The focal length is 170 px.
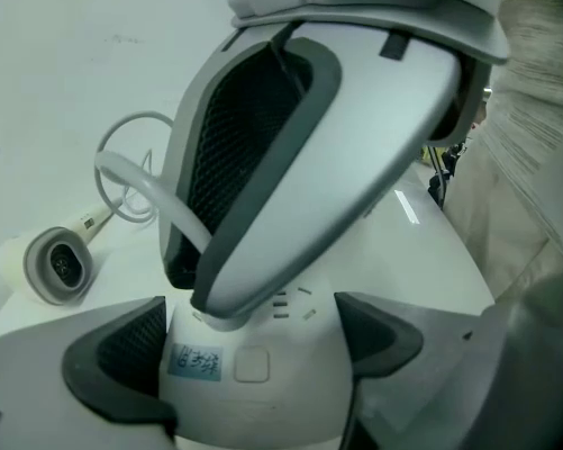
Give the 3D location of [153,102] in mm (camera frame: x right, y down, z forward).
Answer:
(-259, -258, 242)

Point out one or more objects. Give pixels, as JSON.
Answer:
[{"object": "strip", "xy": [256, 405]}]

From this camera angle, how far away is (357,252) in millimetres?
158

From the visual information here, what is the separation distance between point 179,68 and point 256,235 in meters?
0.503

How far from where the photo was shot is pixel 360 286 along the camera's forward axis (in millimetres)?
129

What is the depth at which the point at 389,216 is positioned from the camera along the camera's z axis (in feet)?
0.674

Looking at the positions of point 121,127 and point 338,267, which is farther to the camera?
point 121,127

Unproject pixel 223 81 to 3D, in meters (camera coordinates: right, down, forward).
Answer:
(-0.023, -0.061, 0.056)

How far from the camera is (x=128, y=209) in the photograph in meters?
0.200

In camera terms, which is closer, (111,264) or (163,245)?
(163,245)

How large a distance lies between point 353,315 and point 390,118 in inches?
2.46

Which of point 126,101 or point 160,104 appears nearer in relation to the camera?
point 126,101

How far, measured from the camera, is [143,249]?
14.8 cm

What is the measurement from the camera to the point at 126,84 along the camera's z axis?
17.4 centimetres

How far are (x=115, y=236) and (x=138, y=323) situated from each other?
0.216 meters

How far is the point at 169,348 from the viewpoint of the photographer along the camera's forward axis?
73mm

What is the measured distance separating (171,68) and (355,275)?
1.709ft

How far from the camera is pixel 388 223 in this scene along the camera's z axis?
0.639 ft
